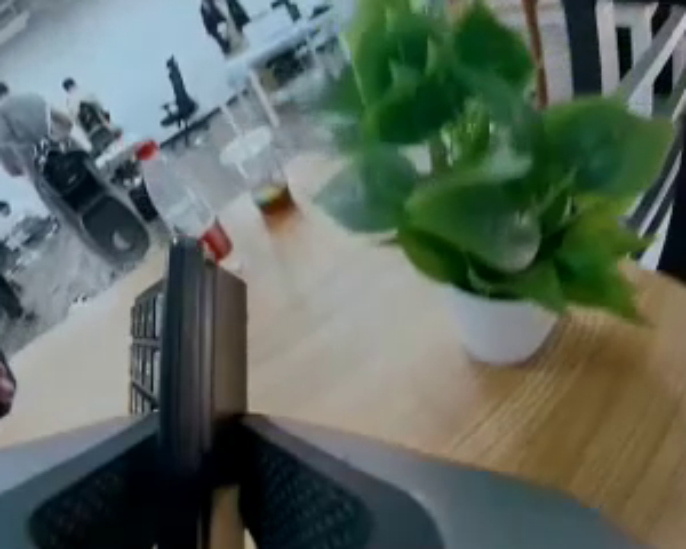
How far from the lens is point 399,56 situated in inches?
6.96

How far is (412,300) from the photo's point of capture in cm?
38.5

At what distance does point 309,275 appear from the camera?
1.500 feet

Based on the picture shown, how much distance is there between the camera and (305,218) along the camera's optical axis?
56.0cm

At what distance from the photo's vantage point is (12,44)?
8.964ft

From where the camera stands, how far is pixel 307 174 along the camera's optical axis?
0.67 meters

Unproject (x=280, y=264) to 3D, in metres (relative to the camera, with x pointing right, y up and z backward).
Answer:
(-0.087, 0.014, -0.493)

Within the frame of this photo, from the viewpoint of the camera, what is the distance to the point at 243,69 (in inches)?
124.22

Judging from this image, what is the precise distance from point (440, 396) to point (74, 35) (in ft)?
19.49

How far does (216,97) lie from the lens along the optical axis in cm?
479.8

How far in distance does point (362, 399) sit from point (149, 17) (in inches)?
231.63

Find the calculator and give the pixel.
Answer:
(202, 332)

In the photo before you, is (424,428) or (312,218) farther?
(312,218)

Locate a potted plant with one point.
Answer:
(495,195)

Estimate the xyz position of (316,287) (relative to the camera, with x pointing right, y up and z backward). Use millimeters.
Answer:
(-32, -16, -439)

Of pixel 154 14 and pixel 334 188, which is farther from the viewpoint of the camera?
pixel 154 14

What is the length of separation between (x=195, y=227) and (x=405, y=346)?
11.61 inches

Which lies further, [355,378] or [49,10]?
[49,10]

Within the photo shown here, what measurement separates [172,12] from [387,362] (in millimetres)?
5894
